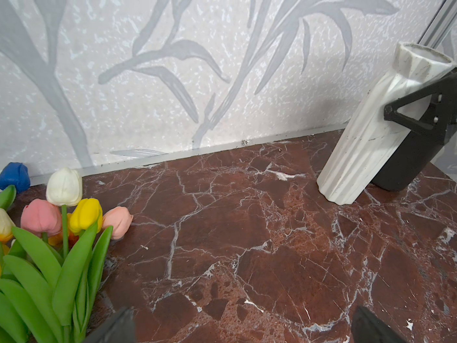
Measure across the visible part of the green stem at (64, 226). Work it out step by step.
True size ≈ 6.2 cm
Edge pixels: (64, 205), (65, 258)
Size in pixels = sqrt((65 - 64)^2 + (258 - 205)^2) = 53 px
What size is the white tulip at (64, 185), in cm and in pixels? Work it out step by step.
True size ≈ 4.2 cm
Edge pixels: (64, 167), (64, 204)
Size in pixels = 204 - 167 = 37 px
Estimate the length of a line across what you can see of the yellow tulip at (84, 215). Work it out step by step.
True size ≈ 3.8 cm
Edge pixels: (82, 199), (87, 229)
Size in pixels = sqrt((87 - 82)^2 + (229 - 199)^2) = 30 px
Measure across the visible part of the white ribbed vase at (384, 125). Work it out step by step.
True size ≈ 7.9 cm
Edge pixels: (358, 107), (403, 138)
Size in pixels = sqrt((403 - 358)^2 + (138 - 107)^2) = 55 px
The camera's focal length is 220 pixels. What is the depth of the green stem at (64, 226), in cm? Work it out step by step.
Distance from the camera = focal length * true size / size in pixels = 220 * 6.2 / 53 = 25.7 cm
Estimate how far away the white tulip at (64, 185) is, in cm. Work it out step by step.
Distance from the camera = focal length * true size / size in pixels = 220 * 4.2 / 37 = 25.0 cm
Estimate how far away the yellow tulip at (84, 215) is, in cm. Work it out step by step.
Distance from the camera = focal length * true size / size in pixels = 220 * 3.8 / 30 = 27.9 cm
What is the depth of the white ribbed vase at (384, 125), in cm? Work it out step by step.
Distance from the camera = focal length * true size / size in pixels = 220 * 7.9 / 55 = 31.6 cm
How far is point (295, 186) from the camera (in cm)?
43.8
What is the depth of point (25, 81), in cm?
29.1
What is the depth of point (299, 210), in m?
0.401
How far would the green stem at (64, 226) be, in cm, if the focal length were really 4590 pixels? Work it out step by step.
Distance from the camera = focal length * true size / size in pixels = 4590 * 6.2 / 53 = 536.9 cm
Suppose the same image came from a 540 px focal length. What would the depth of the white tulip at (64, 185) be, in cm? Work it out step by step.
Distance from the camera = focal length * true size / size in pixels = 540 * 4.2 / 37 = 61.3 cm
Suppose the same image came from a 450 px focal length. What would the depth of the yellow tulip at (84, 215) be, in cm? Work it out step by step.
Distance from the camera = focal length * true size / size in pixels = 450 * 3.8 / 30 = 57.0 cm
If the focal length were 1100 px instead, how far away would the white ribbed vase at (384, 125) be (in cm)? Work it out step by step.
Distance from the camera = focal length * true size / size in pixels = 1100 * 7.9 / 55 = 158.0 cm
